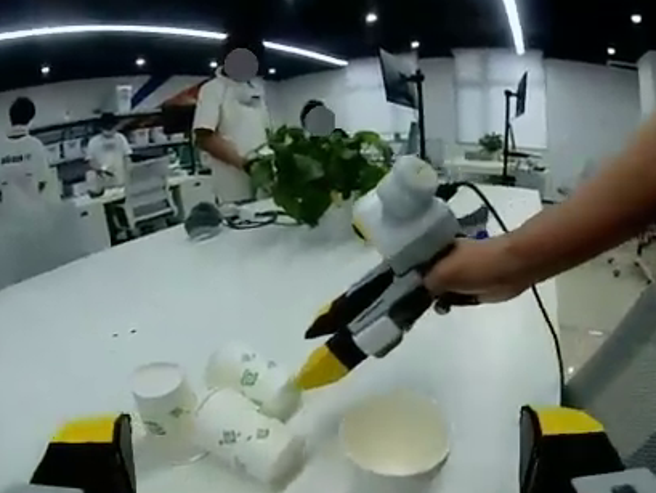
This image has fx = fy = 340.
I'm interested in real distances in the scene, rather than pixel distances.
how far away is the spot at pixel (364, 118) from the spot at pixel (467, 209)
Measured point to point, the spot at pixel (467, 209) and the spot at pixel (364, 118) are 4.92 m apart.
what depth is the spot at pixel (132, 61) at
The spot at pixel (132, 61) lies at roughly 4.26 m from the camera.
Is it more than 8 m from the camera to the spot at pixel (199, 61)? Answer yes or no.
no
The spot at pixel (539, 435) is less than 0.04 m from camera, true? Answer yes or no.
no
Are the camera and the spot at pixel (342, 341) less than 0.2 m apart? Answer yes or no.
no
